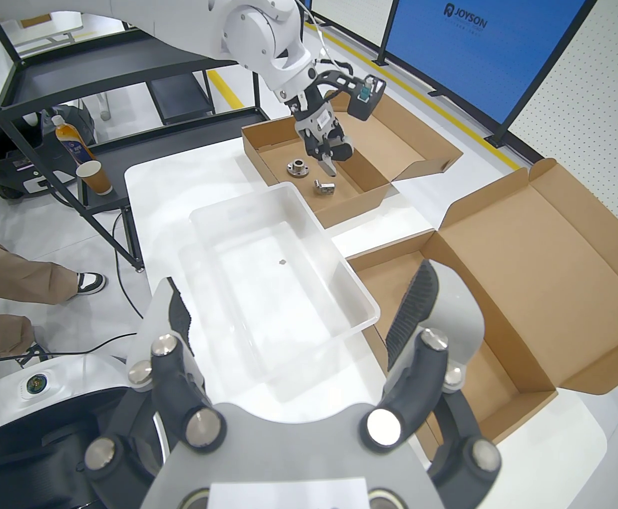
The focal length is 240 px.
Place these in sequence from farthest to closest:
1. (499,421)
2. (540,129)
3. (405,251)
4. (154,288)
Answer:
(540,129), (405,251), (154,288), (499,421)

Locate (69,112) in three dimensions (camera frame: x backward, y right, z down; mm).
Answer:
(-1066, -1188, -704)

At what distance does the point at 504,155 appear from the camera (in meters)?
1.709

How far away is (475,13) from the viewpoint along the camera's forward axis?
1.495 m

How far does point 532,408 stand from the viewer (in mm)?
320

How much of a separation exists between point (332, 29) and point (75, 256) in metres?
3.351

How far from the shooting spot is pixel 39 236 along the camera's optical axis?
1.039m

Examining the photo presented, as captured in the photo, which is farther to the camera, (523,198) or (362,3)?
(362,3)

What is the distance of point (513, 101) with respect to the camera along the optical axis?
1559 mm

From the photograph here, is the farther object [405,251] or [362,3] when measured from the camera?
[362,3]

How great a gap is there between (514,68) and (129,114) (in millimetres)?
2651

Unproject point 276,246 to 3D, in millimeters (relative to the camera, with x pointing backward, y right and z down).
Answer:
(-482, -70, -10)

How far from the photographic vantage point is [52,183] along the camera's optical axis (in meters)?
0.604

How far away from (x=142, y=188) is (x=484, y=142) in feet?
7.301

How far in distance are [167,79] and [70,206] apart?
4.289ft

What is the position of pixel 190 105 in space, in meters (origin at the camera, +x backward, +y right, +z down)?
(-1.610, -0.842, -1.034)

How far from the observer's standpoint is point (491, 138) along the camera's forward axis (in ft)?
5.785

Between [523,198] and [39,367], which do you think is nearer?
[523,198]

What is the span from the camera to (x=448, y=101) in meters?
2.017

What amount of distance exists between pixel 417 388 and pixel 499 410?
1.492 ft

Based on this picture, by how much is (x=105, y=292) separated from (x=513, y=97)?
8.667 ft

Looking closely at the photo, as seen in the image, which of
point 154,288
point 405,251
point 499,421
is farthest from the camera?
point 405,251

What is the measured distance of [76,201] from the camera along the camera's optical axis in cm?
68.0
